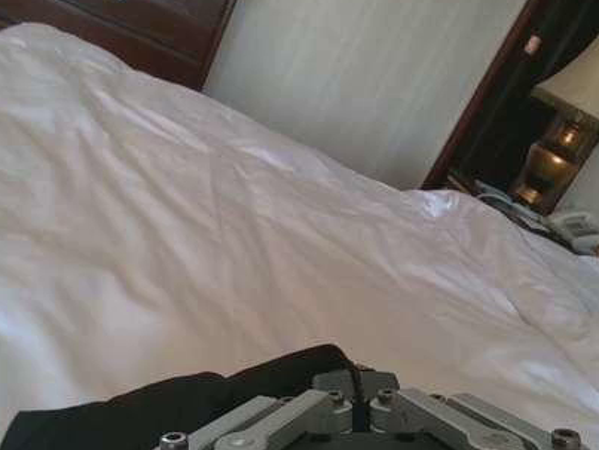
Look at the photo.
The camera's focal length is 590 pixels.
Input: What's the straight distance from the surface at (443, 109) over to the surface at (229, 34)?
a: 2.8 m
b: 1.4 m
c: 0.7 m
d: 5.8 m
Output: b: 1.4 m
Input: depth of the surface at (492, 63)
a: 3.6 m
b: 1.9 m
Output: a: 3.6 m
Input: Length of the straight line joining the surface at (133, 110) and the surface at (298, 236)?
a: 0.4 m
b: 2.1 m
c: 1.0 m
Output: a: 0.4 m
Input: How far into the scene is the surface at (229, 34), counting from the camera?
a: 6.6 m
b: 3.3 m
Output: b: 3.3 m
